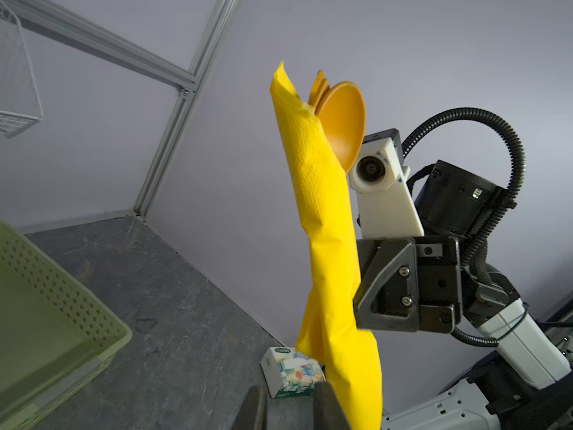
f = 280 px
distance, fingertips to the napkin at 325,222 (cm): 7.5
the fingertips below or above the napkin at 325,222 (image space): below
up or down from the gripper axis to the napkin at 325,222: up
